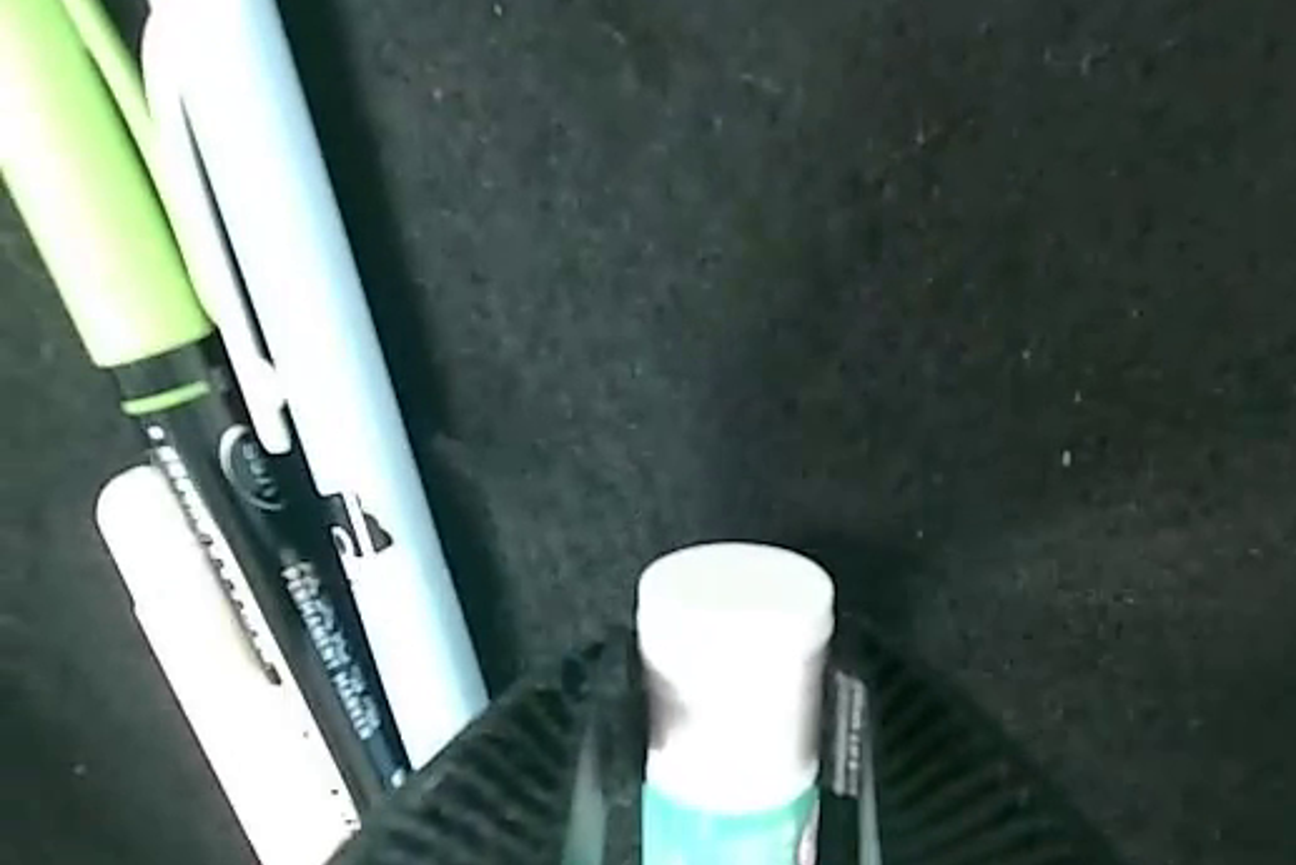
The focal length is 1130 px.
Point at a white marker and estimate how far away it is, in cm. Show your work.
Position in the image: (214, 668)
Endpoints: (179, 700), (280, 650)
Apparent size = √((280 - 179)² + (700 - 650)²) = 113 px
Real size ≈ 1.5 cm
Distance = focal length × real size / apparent size = 1130 × 1.5 / 113 = 15.0 cm
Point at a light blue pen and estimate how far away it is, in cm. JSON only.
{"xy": [302, 344], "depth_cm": 12.5}
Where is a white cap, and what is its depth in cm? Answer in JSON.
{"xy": [730, 633], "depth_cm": 11.9}
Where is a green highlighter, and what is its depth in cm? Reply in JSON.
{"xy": [88, 191], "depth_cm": 12.0}
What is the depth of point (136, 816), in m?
0.17
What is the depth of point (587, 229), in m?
0.12
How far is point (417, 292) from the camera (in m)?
0.13
